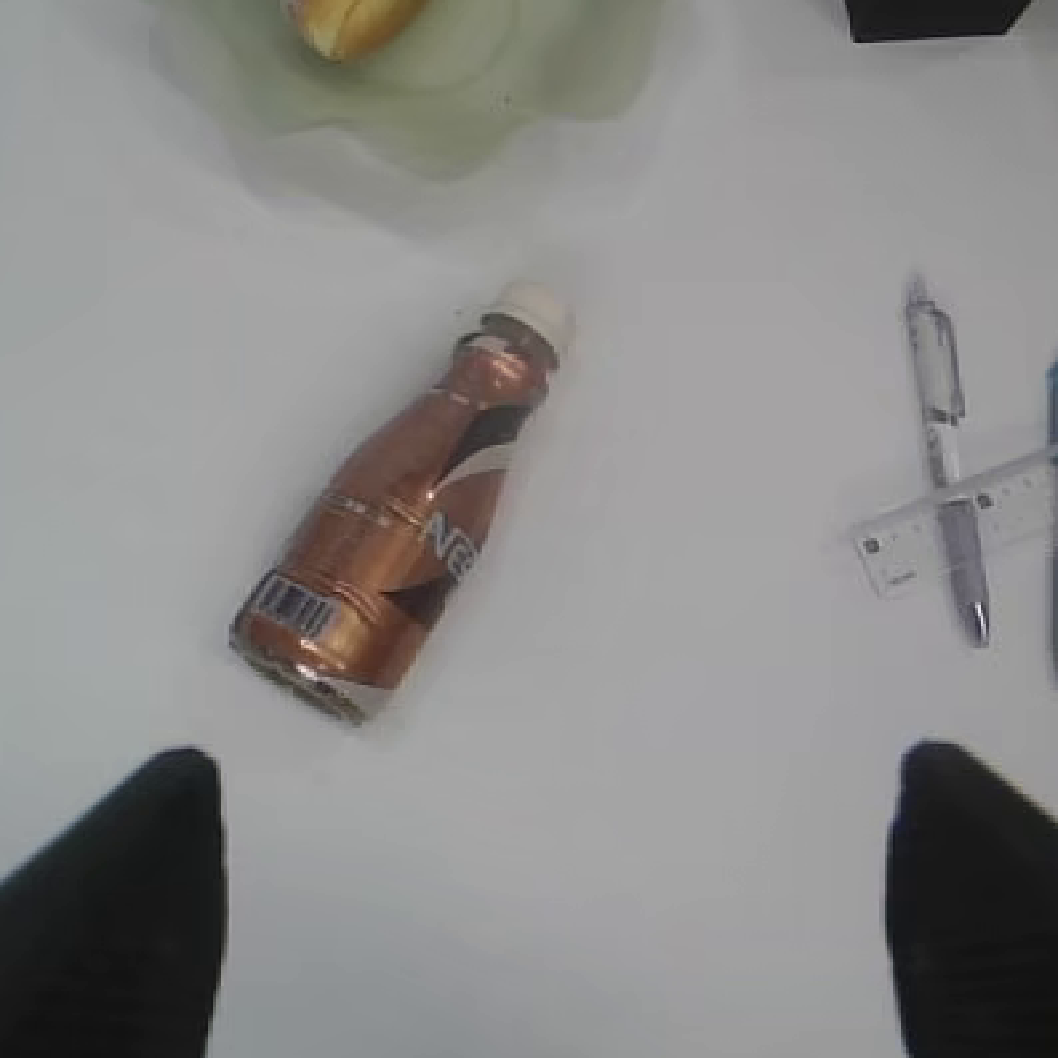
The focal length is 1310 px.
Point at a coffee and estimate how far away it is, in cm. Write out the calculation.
Location: (403, 521)
Opposite edges: (291, 689), (549, 301)
Size in pixels = √((549 - 291)² + (689 - 301)²) = 466 px
Real size ≈ 16.2 cm
Depth = focal length × real size / size in pixels = 1310 × 16.2 / 466 = 45.5 cm
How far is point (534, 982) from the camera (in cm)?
44.6
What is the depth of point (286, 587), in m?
0.417
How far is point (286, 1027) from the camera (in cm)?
43.3
